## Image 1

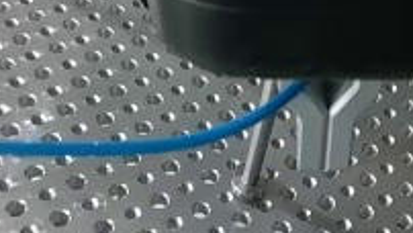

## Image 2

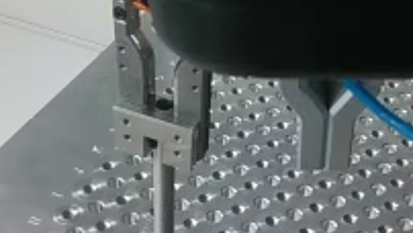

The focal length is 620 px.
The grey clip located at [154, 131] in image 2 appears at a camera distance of 21.5 cm.
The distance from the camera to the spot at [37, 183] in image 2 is 35.5 cm.
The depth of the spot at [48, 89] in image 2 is 152.5 cm.
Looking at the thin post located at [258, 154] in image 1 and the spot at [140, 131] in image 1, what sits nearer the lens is the thin post located at [258, 154] in image 1.
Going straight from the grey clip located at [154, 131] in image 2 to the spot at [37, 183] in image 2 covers 16.1 cm.
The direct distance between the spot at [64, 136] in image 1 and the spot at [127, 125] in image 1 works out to 3.1 cm.
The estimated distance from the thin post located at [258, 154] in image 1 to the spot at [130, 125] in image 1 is 7.7 cm.
